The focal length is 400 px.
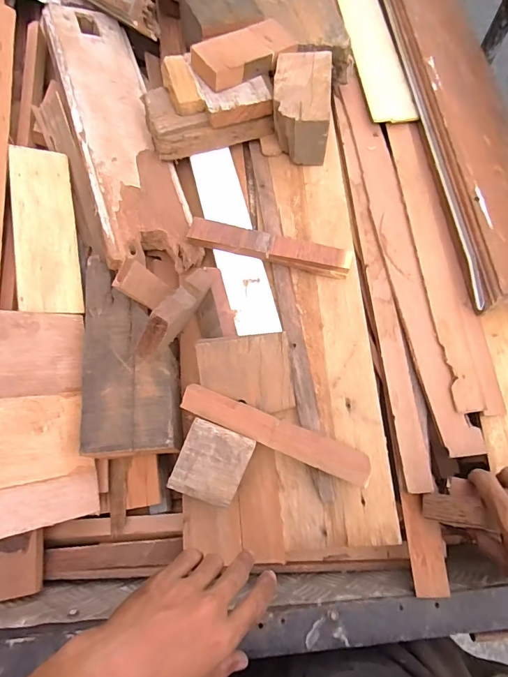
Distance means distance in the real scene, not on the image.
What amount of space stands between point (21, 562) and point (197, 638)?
0.996 ft

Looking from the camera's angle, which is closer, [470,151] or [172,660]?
[172,660]

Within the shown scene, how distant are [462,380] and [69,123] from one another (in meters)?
0.653

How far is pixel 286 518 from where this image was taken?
0.474 meters

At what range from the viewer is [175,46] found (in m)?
0.745

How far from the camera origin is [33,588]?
45.6cm

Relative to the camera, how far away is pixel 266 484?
486mm

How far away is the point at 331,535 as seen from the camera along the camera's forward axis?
18.30 inches

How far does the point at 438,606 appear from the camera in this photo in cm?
43.3

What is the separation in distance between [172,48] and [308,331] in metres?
0.603

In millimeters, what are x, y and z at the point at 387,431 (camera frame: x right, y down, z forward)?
(164, 114, 496)

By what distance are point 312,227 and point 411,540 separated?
0.425 meters

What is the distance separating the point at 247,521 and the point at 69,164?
0.568 metres

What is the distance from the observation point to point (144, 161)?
60.7 cm

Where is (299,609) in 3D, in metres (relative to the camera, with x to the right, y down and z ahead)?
(0.048, 0.288, 0.429)

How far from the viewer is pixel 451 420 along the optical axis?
1.563 ft

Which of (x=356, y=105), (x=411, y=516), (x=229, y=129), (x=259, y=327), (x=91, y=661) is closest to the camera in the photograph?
(x=91, y=661)

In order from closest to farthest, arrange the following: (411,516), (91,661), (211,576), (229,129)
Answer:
(91,661) < (211,576) < (411,516) < (229,129)

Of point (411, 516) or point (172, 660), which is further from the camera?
point (411, 516)

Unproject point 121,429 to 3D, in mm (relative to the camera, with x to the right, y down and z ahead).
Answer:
(-154, 105, 467)

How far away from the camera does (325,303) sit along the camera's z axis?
551mm

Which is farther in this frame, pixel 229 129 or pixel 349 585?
pixel 229 129

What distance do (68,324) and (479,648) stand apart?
154.7cm
